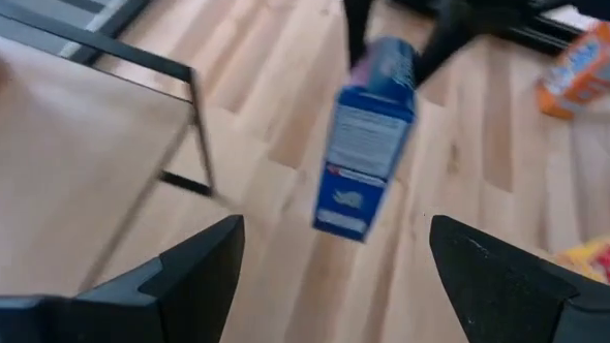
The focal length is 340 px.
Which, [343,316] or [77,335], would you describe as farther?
[343,316]

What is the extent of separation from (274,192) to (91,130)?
0.194m

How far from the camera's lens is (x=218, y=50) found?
455 millimetres

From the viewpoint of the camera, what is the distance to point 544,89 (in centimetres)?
50.3

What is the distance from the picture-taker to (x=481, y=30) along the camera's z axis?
16.0cm

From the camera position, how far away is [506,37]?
1.858 ft

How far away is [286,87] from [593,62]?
39.8cm

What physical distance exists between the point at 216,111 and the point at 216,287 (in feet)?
1.148

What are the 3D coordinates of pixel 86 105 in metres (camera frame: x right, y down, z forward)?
(-0.140, -0.042, 0.215)

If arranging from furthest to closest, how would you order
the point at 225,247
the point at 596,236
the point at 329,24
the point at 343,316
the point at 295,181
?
the point at 329,24 > the point at 596,236 > the point at 295,181 > the point at 343,316 > the point at 225,247

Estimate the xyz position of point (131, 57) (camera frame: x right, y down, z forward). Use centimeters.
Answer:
(-10.2, -6.7, 19.9)

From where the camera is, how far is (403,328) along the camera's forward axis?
321mm

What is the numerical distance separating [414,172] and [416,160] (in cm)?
1.7

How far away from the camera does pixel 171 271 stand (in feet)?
0.224

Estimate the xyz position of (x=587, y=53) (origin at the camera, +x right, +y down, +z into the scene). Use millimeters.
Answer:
(379, -158, 437)

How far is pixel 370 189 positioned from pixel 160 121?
14.2 cm

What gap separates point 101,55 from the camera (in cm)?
42.1

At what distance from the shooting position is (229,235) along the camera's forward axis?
90mm

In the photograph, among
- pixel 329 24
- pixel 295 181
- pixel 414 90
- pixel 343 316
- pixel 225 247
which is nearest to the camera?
pixel 225 247

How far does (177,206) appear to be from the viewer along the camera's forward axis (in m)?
0.345

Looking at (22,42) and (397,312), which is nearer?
(22,42)

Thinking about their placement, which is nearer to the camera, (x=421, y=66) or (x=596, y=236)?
(x=421, y=66)

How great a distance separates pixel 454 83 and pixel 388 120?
0.385 metres
